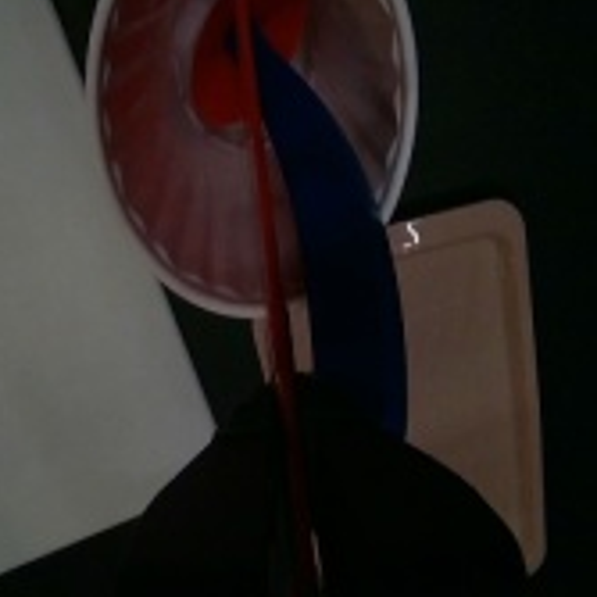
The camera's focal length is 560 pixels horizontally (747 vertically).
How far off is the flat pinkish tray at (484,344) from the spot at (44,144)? 27.4 centimetres.
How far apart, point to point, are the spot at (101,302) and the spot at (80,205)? 4.3 centimetres.
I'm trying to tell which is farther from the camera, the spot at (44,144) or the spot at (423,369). The spot at (423,369).
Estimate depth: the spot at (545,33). 31.5 centimetres.
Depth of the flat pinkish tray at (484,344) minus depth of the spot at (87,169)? 6.9 centimetres.
